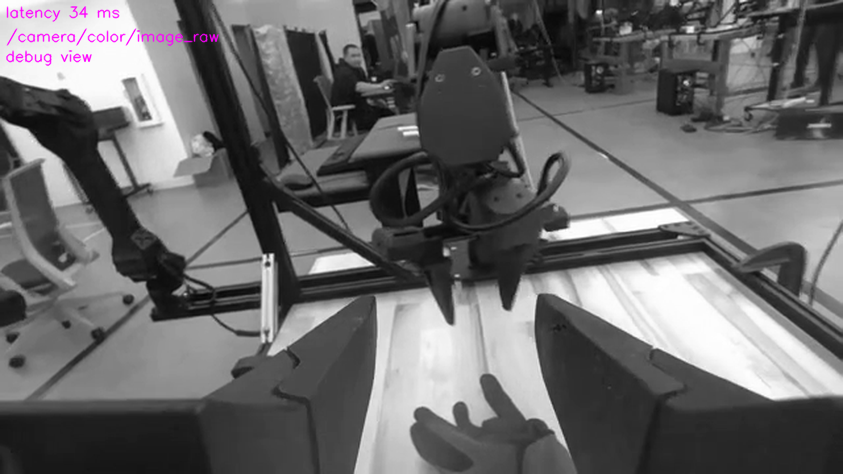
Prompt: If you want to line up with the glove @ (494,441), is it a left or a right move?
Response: Right.

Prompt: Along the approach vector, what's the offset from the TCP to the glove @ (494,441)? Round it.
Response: 20 cm.

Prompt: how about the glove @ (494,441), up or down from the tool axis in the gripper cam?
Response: Down.

